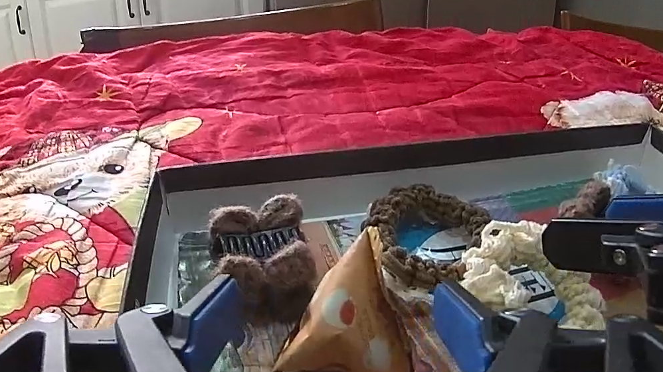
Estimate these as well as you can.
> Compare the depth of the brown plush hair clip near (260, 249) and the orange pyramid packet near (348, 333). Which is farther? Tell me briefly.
The brown plush hair clip sits farther back.
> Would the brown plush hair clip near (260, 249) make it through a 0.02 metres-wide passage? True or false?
false
